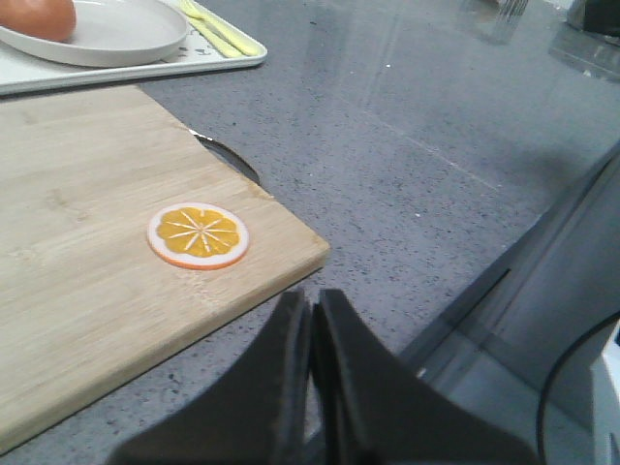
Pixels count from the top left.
Along the camera's viewing axis, point (132, 402) is 8.4 in out.
The distance of point (37, 43) from point (582, 227) is about 39.3 in.
Measured from the camera, point (315, 428) is 8.2 in away.
